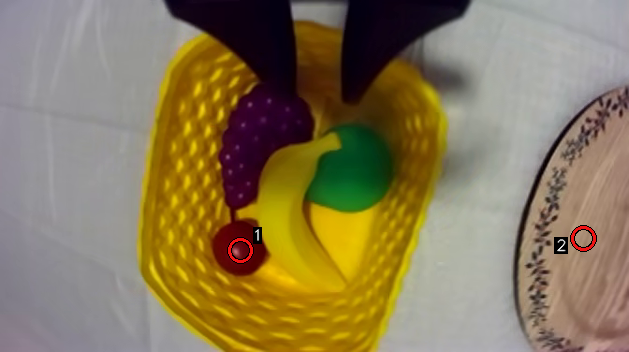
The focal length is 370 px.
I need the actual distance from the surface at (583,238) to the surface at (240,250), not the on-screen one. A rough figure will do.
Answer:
Roughly 30 centimetres in a straight line.
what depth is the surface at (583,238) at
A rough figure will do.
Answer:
25 centimetres.
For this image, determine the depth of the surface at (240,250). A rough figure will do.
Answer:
Depth: 28 centimetres.
